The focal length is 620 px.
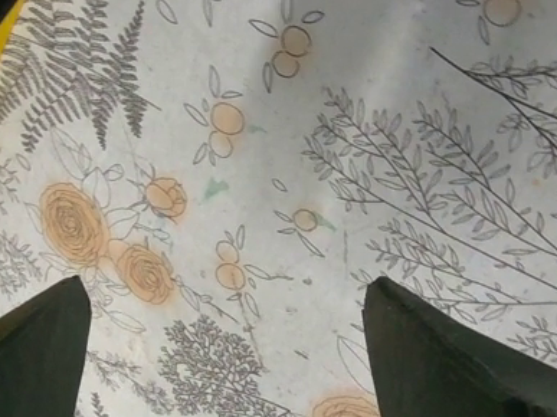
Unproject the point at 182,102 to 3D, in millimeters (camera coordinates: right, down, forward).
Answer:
(-34, -37, 217)

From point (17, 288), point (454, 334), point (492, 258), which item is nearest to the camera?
point (454, 334)

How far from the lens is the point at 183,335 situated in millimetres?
258

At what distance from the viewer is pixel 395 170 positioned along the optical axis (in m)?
0.191

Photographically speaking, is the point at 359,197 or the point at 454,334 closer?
the point at 454,334

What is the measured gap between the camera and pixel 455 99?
0.176 m

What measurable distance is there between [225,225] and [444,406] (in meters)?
0.142

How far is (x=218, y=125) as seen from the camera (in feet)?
0.701

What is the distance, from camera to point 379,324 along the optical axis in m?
0.134

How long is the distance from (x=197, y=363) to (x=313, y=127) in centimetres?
11.9

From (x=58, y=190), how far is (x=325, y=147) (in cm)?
12.8

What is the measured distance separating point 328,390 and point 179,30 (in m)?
0.140

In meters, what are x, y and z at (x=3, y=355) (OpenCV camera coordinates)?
(-0.042, 0.022, 0.091)

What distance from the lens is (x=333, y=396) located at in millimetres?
233

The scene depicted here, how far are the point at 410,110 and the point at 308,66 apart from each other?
0.034 m

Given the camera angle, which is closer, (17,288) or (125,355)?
(125,355)

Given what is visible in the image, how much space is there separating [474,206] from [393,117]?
0.035 metres

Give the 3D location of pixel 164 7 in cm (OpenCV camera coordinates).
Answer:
(-3.8, -6.7, 20.6)

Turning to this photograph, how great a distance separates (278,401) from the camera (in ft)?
0.811

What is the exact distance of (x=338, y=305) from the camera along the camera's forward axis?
0.217 meters

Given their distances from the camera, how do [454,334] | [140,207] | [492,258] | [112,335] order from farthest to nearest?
[112,335] → [140,207] → [492,258] → [454,334]

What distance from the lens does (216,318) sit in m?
0.246

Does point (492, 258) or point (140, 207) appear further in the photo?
point (140, 207)
